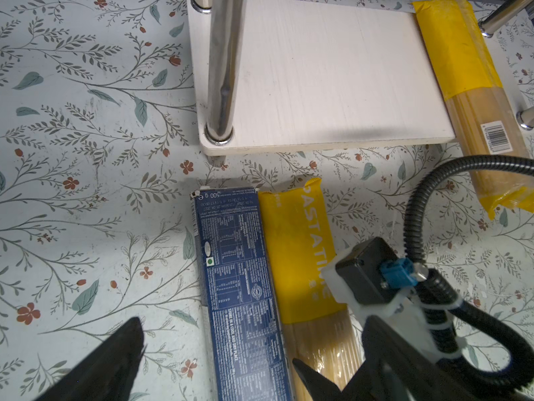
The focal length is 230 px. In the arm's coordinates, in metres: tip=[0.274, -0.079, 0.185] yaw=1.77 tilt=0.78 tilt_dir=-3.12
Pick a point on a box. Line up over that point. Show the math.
Box: pixel (242, 326)
Where the gripper would land: (226, 298)
Gap right in the image: about 0.017 m
Gap up in the image: about -0.025 m
Image right, in the arm's axes = (cos(yaw), sin(yaw)) = (cos(1.77), sin(1.77)) = (-0.198, 0.980)
Image up, in the arm's axes = (-sin(yaw), cos(yaw)) = (-0.980, -0.198)
Move = gap right * image right + gap up * image up = 0.017 * (-0.198, 0.980) + (-0.025) * (-0.980, -0.198) = (0.021, 0.022) m
Target = tip + move = (0.274, -0.079) + (0.021, 0.022) = (0.295, -0.057) m
Length of the move = sqrt(0.021^2 + 0.022^2) = 0.030 m
Already lined up (within 0.02 m)? 0.030 >= 0.02, so no
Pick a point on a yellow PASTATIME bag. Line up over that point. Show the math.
Yellow PASTATIME bag: pixel (300, 247)
Where the gripper would land: (226, 298)
Gap right in the image: about 0.085 m
Gap up in the image: about 0.049 m
Image right, in the arm's axes = (cos(yaw), sin(yaw)) = (cos(1.77), sin(1.77)) = (-0.198, 0.980)
Image up, in the arm's axes = (-sin(yaw), cos(yaw)) = (-0.980, -0.198)
Move = gap right * image right + gap up * image up = 0.085 * (-0.198, 0.980) + 0.049 * (-0.980, -0.198) = (-0.065, 0.074) m
Target = tip + move = (0.274, -0.079) + (-0.065, 0.074) = (0.209, -0.005) m
Length of the move = sqrt((-0.065)^2 + 0.074^2) = 0.098 m
Already lined up (within 0.02 m)? 0.098 >= 0.02, so no
